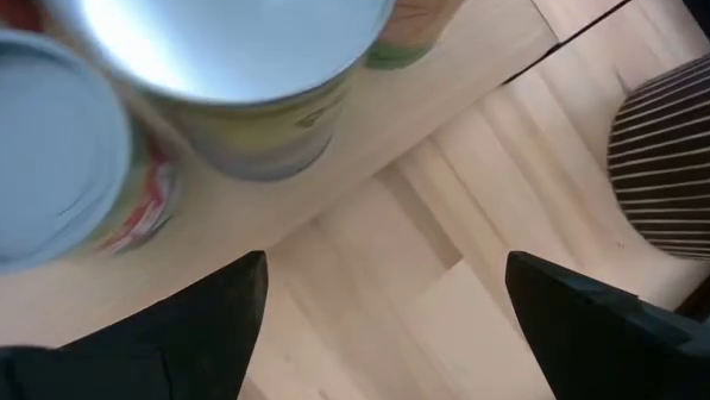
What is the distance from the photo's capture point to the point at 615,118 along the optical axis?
0.255 m

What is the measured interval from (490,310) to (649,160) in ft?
0.419

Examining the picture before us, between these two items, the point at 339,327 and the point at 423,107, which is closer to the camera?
the point at 423,107

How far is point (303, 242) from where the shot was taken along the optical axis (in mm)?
212

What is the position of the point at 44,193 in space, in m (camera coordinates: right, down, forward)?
(-0.086, -0.002, 0.105)

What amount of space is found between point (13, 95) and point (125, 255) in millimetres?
70

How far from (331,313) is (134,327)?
0.155m

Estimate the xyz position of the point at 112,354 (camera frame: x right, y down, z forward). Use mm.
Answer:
(-31, 20, 49)

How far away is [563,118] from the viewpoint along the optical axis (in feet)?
0.819

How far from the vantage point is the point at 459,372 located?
22.0 cm

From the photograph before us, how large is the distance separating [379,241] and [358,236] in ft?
0.042

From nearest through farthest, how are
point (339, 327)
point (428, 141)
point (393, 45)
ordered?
1. point (393, 45)
2. point (339, 327)
3. point (428, 141)

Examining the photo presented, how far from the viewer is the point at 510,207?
0.237 m

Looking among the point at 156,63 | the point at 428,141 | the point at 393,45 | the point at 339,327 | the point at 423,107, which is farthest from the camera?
the point at 428,141

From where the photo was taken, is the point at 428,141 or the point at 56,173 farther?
the point at 428,141

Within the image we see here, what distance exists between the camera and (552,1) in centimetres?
25.7

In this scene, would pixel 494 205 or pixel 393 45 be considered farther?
pixel 494 205

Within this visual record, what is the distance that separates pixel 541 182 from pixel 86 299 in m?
0.248

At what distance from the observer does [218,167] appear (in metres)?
0.153

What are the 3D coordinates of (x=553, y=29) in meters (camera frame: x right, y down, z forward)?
(0.134, -0.115, 0.256)

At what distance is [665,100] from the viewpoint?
0.220 m

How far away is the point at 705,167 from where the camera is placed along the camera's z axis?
0.627 feet

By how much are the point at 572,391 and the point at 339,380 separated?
15.1 cm
